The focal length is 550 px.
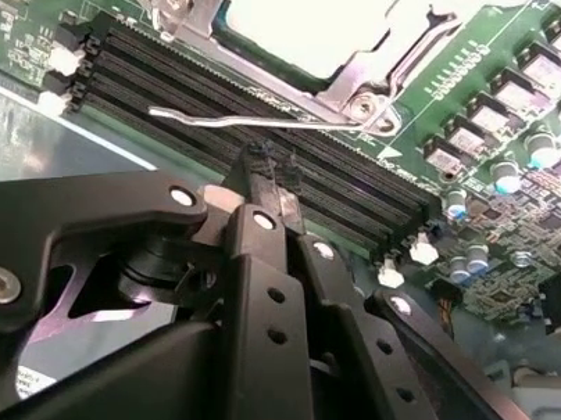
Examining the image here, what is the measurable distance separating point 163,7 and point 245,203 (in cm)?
8.3

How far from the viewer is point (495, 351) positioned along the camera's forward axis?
0.258 metres

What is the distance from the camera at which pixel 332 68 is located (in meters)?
0.175

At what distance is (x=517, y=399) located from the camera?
20.8 centimetres

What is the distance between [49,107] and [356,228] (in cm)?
12.8

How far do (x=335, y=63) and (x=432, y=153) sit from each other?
0.156 ft

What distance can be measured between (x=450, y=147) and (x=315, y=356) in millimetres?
115

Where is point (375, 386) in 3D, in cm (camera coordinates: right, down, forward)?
(1.4, 2.6, 8.3)

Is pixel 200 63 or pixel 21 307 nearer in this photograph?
pixel 21 307

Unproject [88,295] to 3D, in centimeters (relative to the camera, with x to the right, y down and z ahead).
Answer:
(-3.7, 1.6, 10.2)

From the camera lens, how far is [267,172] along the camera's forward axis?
0.150m

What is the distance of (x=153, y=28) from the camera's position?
0.597 feet

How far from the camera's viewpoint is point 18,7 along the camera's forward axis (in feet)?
0.601

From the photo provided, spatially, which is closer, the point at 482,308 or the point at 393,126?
the point at 393,126

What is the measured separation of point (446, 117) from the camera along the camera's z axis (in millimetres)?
190

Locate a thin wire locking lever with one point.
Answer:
[221, 121]

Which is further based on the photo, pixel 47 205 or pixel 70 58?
pixel 70 58

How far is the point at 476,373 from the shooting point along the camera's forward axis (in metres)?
0.111
